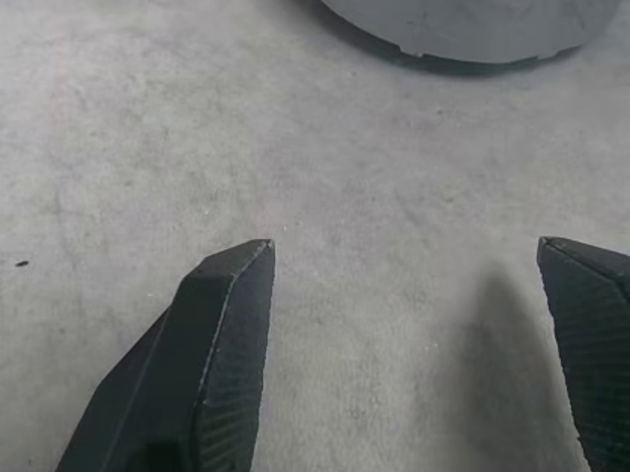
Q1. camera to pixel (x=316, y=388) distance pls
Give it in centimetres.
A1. Somewhere near 7.9 cm.

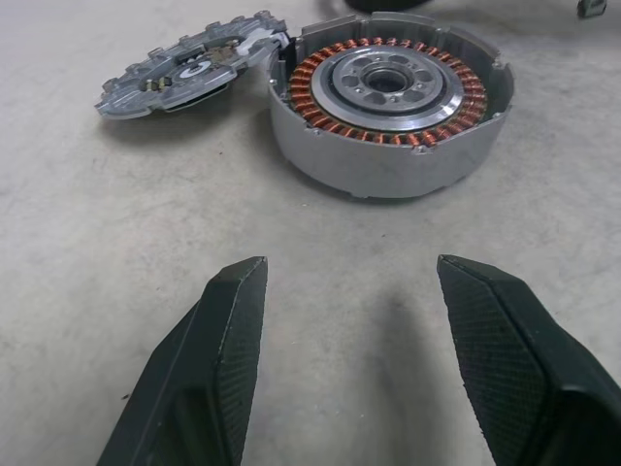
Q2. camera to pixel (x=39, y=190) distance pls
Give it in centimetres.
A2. Somewhere near 12.7 cm.

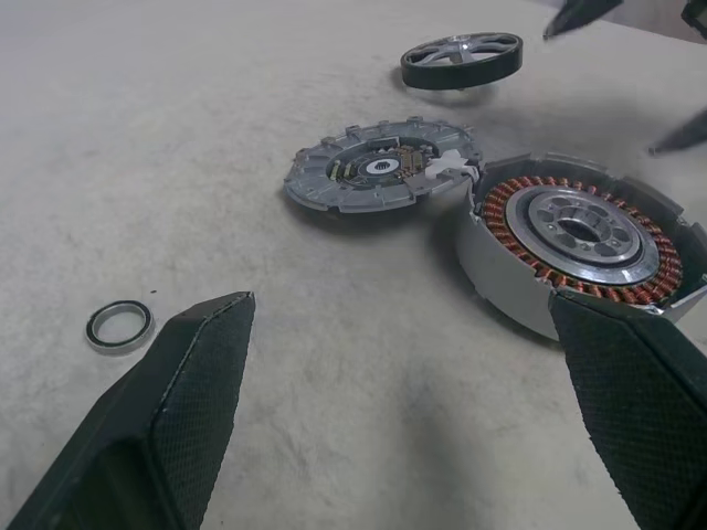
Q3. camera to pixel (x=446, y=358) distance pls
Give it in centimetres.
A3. Somewhere near 12.4 cm.

